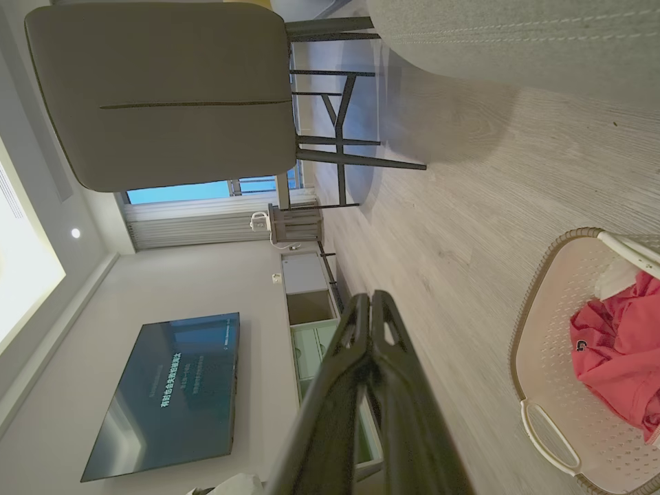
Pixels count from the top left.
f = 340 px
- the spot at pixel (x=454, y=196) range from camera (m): 0.91
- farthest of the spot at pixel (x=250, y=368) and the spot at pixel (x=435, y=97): spot at pixel (x=250, y=368)
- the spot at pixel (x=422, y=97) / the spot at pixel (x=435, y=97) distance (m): 0.09
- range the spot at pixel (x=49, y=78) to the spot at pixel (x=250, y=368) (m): 2.01
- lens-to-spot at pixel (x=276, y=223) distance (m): 3.33
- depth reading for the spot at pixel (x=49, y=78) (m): 0.75
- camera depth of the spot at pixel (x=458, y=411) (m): 1.02
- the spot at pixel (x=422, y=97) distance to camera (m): 1.04
